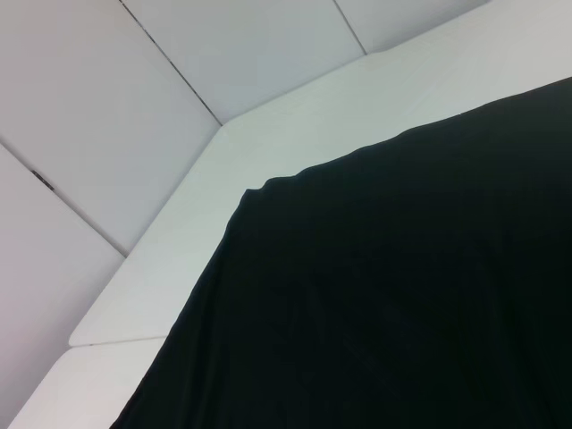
camera-to-pale panelled wall at [117, 107] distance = 41.1 in
the pale panelled wall at [117, 107] ↔ point [340, 310] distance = 28.7 in
point [164, 165] ↔ point [505, 180] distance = 30.3 in
point [164, 165] z-depth = 43.7 in
Distance (point [379, 190], point [137, 15]) = 29.4 in
point [483, 391] z-depth = 13.8 in
